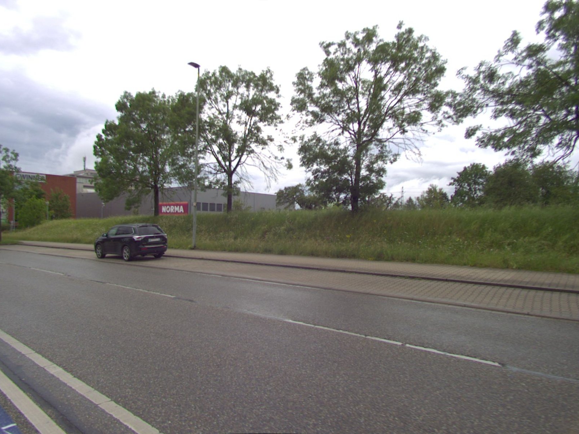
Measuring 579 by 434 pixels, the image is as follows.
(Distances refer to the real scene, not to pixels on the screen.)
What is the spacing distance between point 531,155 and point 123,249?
1645cm

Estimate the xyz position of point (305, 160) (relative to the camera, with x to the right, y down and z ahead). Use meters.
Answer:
(0.87, -2.98, 19.62)

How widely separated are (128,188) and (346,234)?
71.5ft

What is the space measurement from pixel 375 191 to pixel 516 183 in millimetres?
53073

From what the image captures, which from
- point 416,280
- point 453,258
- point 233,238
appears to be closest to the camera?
point 416,280

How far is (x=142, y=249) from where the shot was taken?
51.1 feet

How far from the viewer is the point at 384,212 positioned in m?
19.5

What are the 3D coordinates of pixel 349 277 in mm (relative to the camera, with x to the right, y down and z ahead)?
(1730, 1725, 10674)

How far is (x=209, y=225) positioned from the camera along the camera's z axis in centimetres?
2630

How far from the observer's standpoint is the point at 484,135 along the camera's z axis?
50.5 ft

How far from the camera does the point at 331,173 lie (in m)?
20.1

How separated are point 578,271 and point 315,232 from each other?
11.2m

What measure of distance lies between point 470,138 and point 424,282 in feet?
29.6

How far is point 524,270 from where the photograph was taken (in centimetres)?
1126

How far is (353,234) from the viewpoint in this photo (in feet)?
60.0

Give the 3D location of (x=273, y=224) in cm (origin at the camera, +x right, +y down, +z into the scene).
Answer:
(-102, 42, 2190)

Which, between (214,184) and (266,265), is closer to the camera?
(266,265)

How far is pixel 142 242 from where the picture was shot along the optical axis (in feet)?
50.9

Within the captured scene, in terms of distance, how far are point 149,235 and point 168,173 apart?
16.5 m

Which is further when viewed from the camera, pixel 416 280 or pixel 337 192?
pixel 337 192

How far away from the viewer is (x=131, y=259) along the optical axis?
1581 cm

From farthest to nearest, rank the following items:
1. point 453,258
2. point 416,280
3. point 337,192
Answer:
point 337,192, point 453,258, point 416,280

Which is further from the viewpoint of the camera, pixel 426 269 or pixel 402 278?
pixel 426 269
